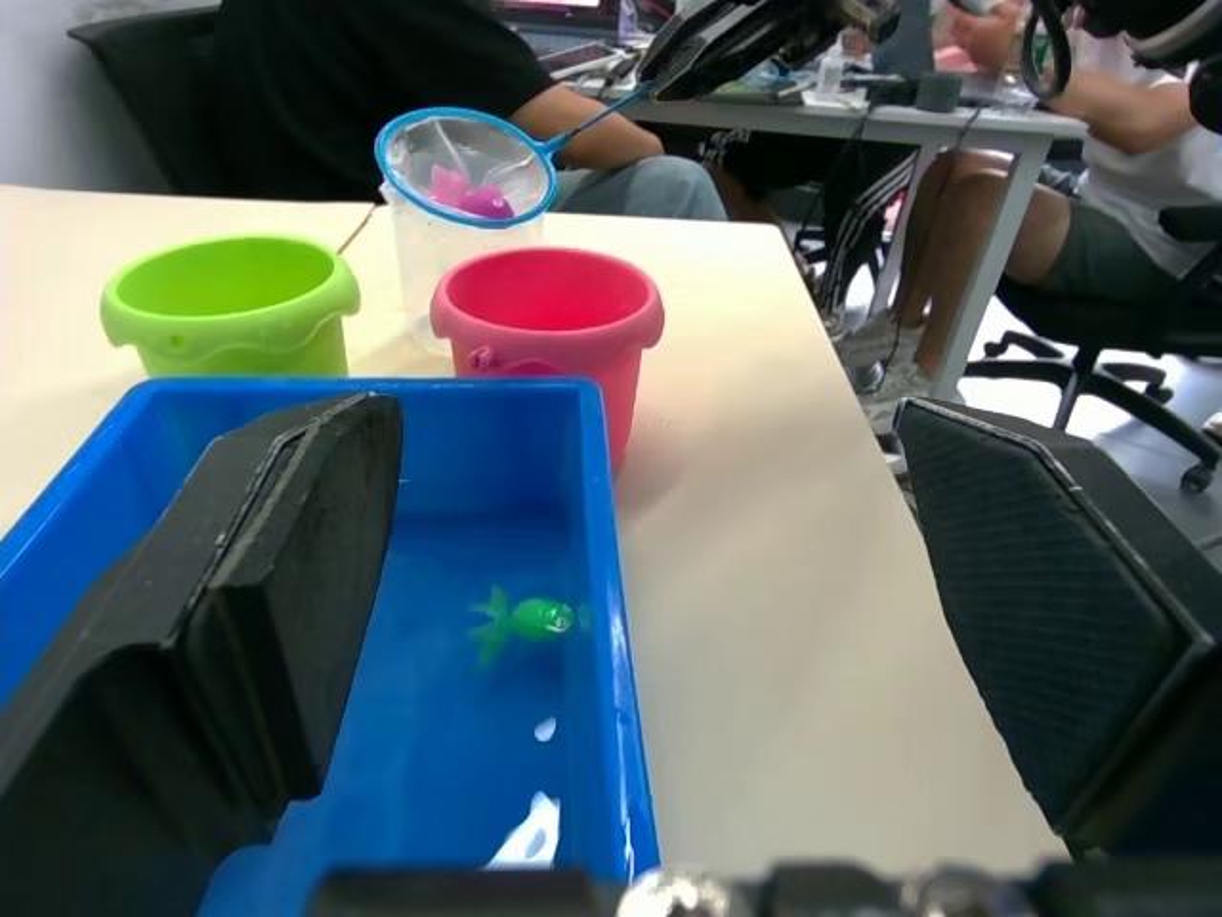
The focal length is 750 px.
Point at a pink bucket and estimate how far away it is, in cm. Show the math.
Position in the image: (527, 310)
Opposite edges: (455, 267), (638, 374)
Size in the image = √((638 − 455)² + (374 − 267)²) = 212 px
Actual size ≈ 10.5 cm
Depth = focal length × actual size / size in the image = 750 × 10.5 / 212 = 37.1 cm
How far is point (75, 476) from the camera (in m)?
0.25
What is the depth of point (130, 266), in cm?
35.7
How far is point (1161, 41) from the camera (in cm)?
32.5
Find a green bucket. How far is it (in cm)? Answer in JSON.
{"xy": [239, 329], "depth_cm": 31.9}
